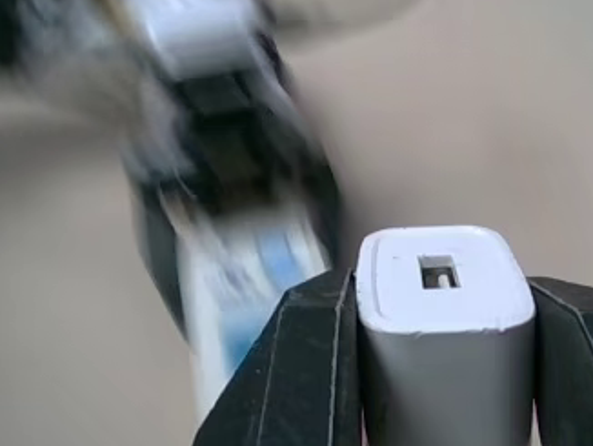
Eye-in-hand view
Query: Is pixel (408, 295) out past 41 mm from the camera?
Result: Yes
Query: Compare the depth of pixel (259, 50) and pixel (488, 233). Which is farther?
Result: Pixel (259, 50)
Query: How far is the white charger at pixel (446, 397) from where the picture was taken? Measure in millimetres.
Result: 83 mm
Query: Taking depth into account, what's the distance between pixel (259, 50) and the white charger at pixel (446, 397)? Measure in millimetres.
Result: 237 mm
